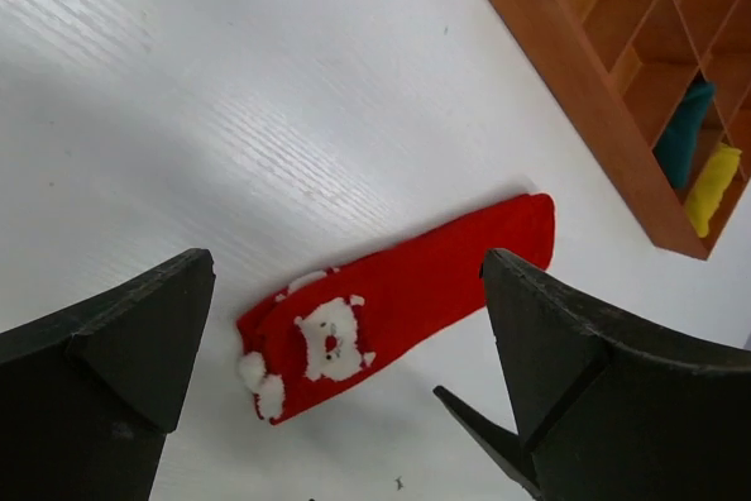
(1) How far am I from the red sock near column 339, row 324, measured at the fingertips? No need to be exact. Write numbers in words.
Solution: Fifteen centimetres.
